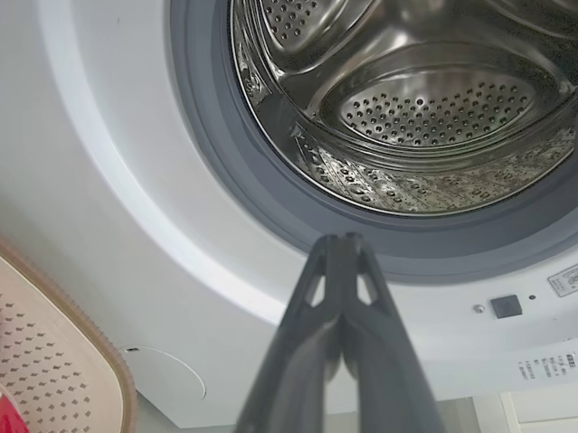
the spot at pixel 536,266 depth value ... 34.0 centimeters
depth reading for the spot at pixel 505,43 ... 58.8 centimeters
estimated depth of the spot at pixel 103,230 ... 41.6 centimeters
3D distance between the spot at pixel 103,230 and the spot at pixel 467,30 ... 52.0 centimeters
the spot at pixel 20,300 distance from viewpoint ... 41.6 centimeters
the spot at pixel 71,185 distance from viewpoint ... 39.6 centimeters
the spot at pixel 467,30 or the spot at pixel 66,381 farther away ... the spot at pixel 467,30
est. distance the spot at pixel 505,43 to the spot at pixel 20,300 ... 63.9 centimeters
